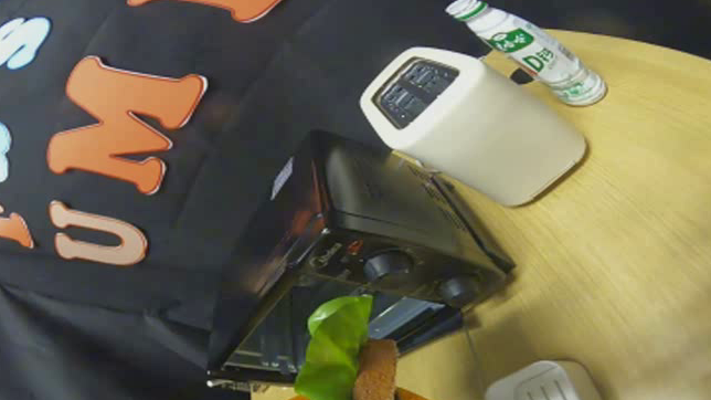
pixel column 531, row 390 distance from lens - 19.0cm
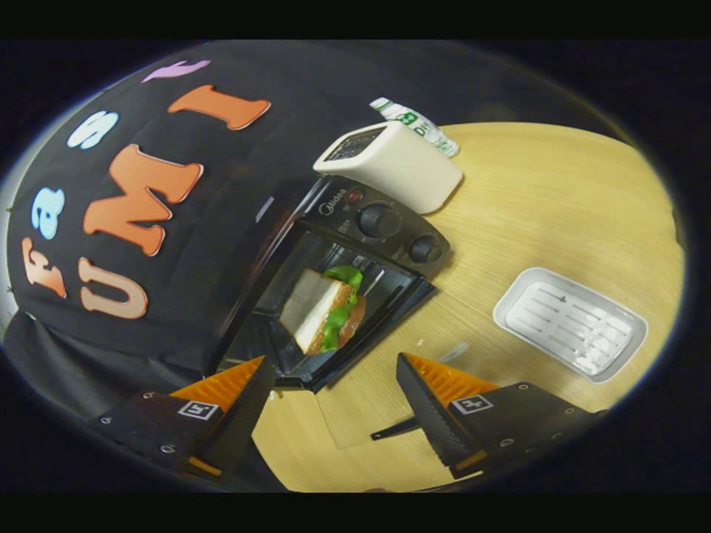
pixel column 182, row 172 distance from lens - 47.9cm
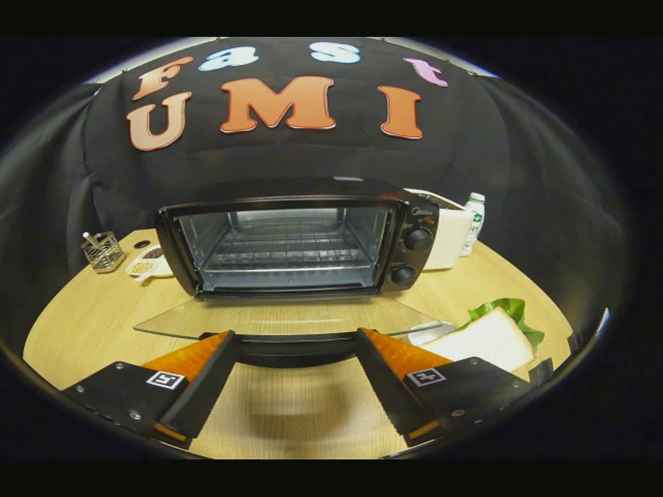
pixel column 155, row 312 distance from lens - 27.9cm
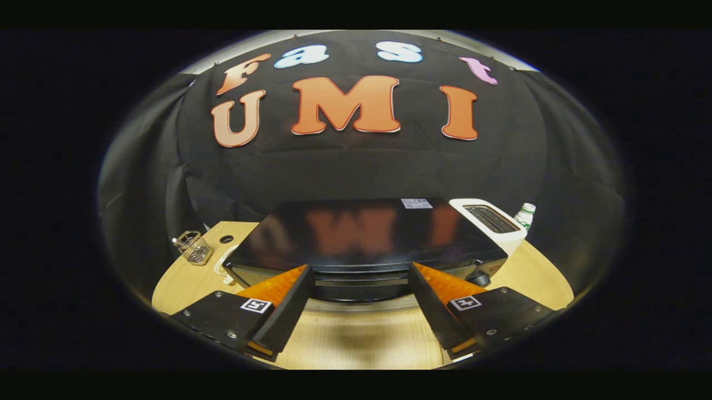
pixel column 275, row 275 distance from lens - 17.0cm
